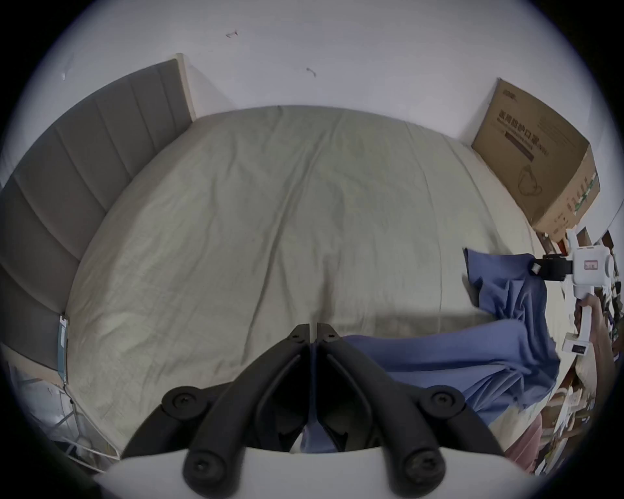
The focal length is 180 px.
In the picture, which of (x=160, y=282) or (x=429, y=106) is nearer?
(x=160, y=282)

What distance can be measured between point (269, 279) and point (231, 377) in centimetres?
13.0

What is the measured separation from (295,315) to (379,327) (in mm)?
103

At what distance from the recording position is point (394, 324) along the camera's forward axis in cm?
20.5

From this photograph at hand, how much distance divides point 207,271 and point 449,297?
0.357 m

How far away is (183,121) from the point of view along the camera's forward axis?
561 mm

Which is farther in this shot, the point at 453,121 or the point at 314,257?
the point at 453,121

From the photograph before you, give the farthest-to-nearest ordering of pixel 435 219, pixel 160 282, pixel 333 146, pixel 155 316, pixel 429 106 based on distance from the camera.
pixel 429 106
pixel 333 146
pixel 435 219
pixel 160 282
pixel 155 316

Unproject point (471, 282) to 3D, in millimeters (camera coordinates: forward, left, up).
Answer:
(237, -271, -55)

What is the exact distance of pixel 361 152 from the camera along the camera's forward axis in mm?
419

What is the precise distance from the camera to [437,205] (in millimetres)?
332

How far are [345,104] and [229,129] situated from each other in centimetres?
51.8

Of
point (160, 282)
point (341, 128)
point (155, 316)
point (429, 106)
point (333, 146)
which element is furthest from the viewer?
point (429, 106)

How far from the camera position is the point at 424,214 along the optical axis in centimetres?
31.2

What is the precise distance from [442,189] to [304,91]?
0.693 meters

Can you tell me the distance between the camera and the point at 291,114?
0.572m

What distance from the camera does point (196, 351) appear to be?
0.569ft

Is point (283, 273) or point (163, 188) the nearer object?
point (283, 273)

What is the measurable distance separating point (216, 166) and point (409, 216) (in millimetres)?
428

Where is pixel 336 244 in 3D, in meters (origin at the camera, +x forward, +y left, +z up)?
(0.264, -0.034, 0.009)

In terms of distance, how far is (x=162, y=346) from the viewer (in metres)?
0.169

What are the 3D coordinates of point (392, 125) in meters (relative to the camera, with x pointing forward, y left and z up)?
(0.590, -0.325, 0.507)

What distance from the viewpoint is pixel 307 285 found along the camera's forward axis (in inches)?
9.01
